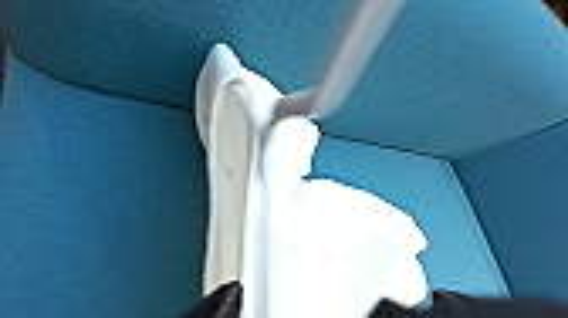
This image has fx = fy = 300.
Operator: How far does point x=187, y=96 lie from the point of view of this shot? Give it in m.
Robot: Approximately 0.40 m.
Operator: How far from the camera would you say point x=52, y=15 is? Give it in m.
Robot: Approximately 0.27 m.
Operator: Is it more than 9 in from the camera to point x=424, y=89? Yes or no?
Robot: Yes.
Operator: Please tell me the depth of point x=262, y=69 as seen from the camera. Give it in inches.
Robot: Approximately 15 in.
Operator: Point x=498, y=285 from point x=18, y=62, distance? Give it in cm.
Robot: Approximately 110 cm.
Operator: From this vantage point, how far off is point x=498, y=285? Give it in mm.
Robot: Approximately 822 mm.
